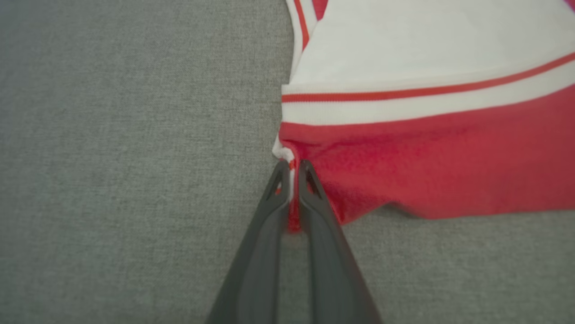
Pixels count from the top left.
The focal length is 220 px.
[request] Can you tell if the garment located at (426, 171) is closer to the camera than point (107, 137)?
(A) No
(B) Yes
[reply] (B) Yes
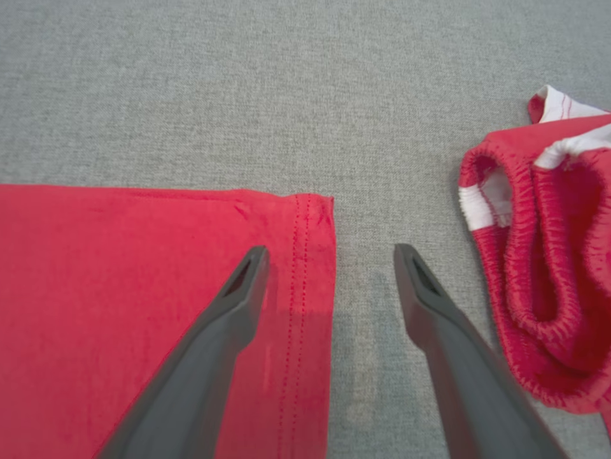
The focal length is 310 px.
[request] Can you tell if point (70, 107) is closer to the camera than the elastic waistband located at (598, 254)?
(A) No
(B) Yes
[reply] (A) No
